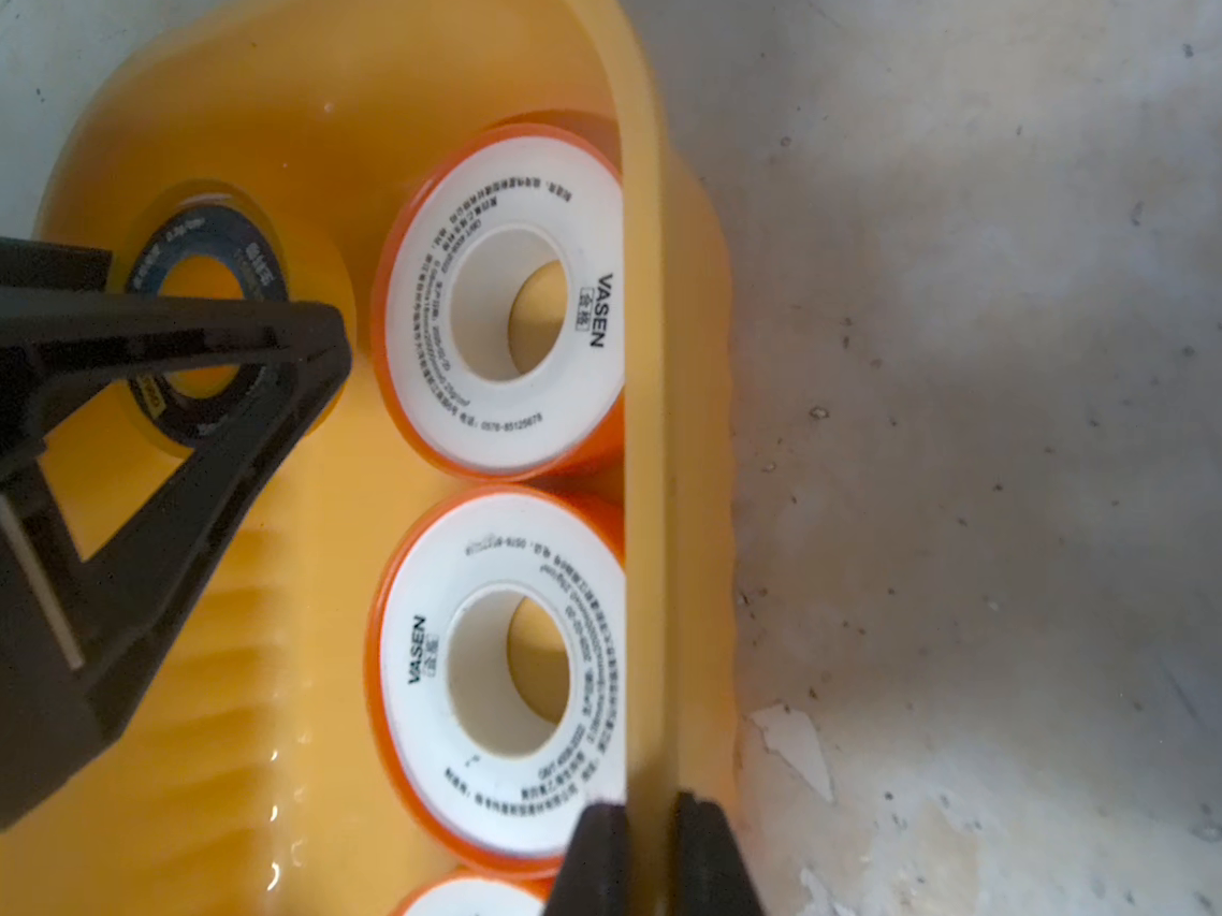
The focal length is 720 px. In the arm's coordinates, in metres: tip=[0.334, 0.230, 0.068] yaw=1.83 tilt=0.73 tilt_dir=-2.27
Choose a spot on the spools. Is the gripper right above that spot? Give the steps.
Spools: at (423, 338)
Where the gripper would land: (764, 732)
Offset right in the picture: about -0.056 m
Offset up in the picture: about 0.073 m
Picture right, in the arm's axes = (cos(yaw), sin(yaw)) = (cos(1.83), sin(1.83)) = (-0.256, 0.967)
Picture up, in the arm's axes = (-sin(yaw), cos(yaw)) = (-0.967, -0.256)
Move = offset right * picture right + offset up * picture up = -0.056 * (-0.256, 0.967) + 0.073 * (-0.967, -0.256) = (-0.056, -0.073) m
Target = tip + move = (0.334, 0.230) + (-0.056, -0.073) = (0.278, 0.157) m
Distance to move = sqrt((-0.056)^2 + (-0.073)^2) = 0.092 m
Lined up (within 0.02 m)? 0.092 >= 0.02, so no
